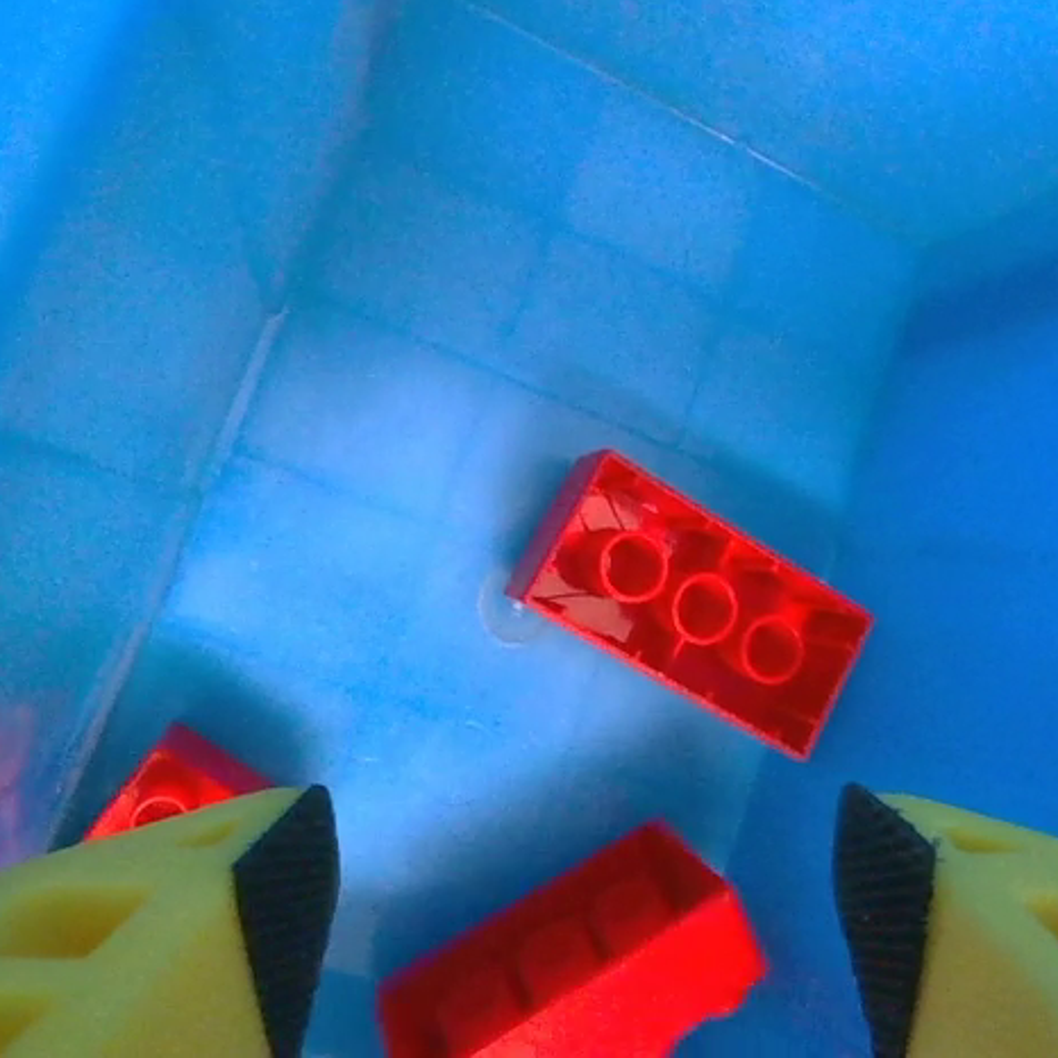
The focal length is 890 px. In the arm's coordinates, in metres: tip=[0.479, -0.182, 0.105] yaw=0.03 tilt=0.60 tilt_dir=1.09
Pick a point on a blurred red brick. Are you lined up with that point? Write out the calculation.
Blurred red brick: at (571, 956)
Where the gripper would land if lowered straight down: (447, 701)
Offset right in the picture ≈ 0.017 m
Offset up in the picture ≈ -0.040 m
Picture right, in the arm's axes = (cos(yaw), sin(yaw)) = (cos(0.03), sin(0.03)) = (1.000, 0.030)
Picture up, in the arm's axes = (-sin(yaw), cos(yaw)) = (-0.030, 1.000)
Move = offset right × picture right + offset up × picture up = 0.017 × (1.000, 0.030) + (-0.040) × (-0.030, 1.000) = (0.018, -0.039) m
New position = tip + move = (0.479, -0.182) + (0.018, -0.039) = (0.497, -0.221) m
Length of the move = √(0.018² + (-0.039)²) = 0.043 m
Lined up (within 0.02 m)? 0.043 ≥ 0.02, so no
